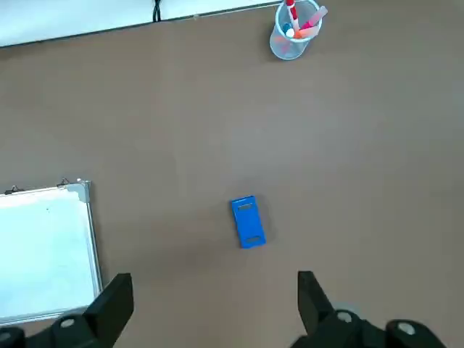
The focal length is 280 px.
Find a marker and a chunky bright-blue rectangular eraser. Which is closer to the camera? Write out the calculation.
Marker: pixel (293, 19), depth ≈ 53.8 cm
Chunky bright-blue rectangular eraser: pixel (251, 235), depth ≈ 60.6 cm
Compare the depths: 53.8 < 60.6
Closer: marker
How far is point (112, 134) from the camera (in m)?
0.635
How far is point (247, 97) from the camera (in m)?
0.632
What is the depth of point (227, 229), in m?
0.636
